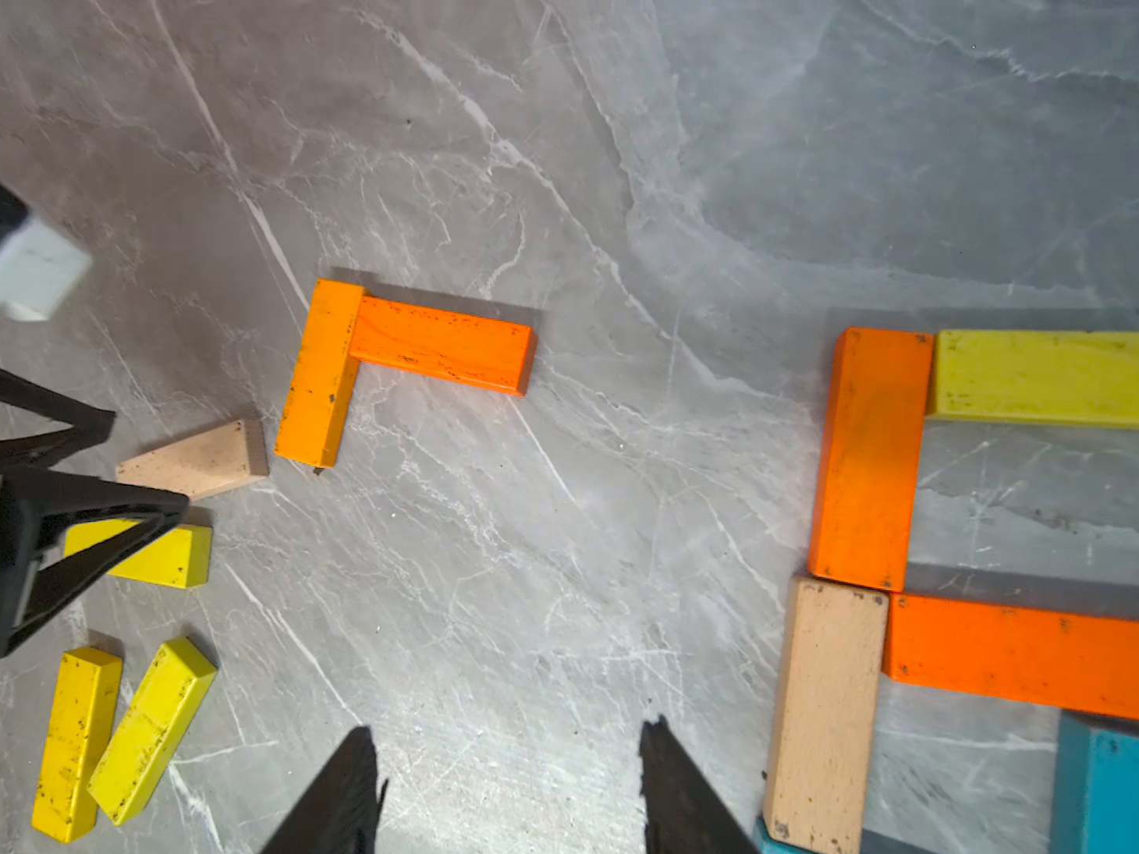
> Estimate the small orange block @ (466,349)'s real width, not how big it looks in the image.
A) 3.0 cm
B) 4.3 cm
A
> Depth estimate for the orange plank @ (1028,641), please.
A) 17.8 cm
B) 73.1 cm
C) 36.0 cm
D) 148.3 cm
A
